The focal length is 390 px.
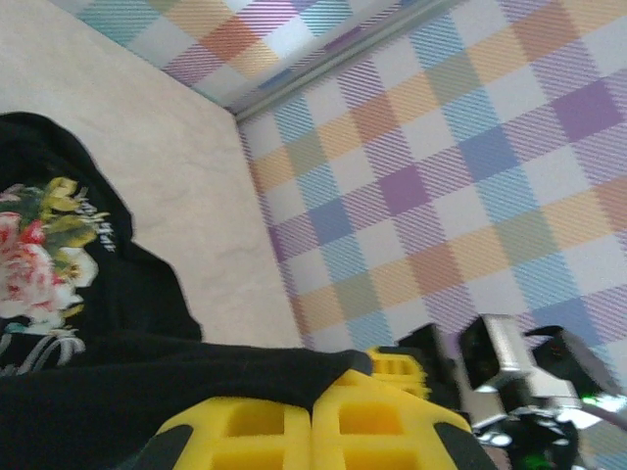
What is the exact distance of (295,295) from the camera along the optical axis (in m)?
0.89

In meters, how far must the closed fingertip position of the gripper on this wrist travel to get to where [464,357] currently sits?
0.20

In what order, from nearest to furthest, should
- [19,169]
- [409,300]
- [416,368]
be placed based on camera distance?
[416,368], [19,169], [409,300]

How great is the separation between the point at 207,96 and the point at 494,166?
622mm

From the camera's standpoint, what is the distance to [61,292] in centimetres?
35.1

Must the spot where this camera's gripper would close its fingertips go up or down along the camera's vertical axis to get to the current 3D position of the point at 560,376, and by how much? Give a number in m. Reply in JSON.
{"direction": "down", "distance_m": 0.067}

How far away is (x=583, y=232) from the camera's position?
68.1 centimetres

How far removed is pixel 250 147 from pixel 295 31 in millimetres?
297

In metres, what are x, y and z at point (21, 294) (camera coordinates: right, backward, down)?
(-0.242, -0.321, 0.049)

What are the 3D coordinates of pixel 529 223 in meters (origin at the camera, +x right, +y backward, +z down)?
(0.415, -0.716, -0.024)

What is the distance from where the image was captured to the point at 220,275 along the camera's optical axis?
0.63 m

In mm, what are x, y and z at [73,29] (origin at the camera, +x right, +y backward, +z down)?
(-330, -536, -291)

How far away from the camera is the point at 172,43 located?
2.217 feet

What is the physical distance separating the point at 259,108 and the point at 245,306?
508 mm

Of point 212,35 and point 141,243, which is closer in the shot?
point 141,243

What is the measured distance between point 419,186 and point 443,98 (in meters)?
0.19

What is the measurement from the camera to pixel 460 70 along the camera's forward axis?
77.5 centimetres

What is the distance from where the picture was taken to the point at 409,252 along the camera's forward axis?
801 mm

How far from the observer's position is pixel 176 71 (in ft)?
2.45

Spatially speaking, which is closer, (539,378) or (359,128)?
(539,378)

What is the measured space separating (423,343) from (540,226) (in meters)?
0.54

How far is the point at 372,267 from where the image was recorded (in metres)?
0.83

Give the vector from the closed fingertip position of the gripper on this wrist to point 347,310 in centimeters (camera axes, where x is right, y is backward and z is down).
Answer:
(8.6, -75.3, 12.8)

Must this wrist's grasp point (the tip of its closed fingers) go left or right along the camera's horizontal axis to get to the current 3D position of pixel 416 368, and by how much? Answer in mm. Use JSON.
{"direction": "right", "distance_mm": 77}

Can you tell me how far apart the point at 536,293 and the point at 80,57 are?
83.7cm

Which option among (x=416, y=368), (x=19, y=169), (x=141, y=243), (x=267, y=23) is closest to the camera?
(x=416, y=368)

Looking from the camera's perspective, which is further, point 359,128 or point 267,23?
point 359,128
